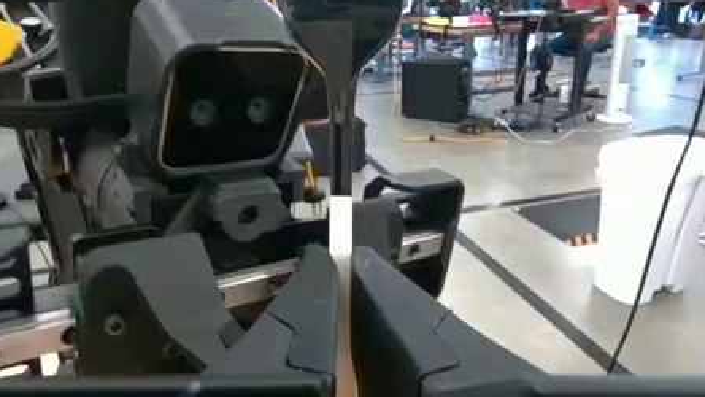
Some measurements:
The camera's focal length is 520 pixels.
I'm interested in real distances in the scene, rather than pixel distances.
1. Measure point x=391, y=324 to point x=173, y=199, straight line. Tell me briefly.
The straight-line distance between point x=391, y=324 and point x=173, y=199 is 10.0 centimetres.
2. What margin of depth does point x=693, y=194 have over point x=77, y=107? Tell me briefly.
The range offset of point x=693, y=194 beyond point x=77, y=107 is 178.8 centimetres.
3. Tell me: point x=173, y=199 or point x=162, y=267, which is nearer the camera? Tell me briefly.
Depth-wise, of point x=173, y=199 and point x=162, y=267, the nearer is point x=162, y=267.
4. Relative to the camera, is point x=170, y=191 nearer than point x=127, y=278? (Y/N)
N
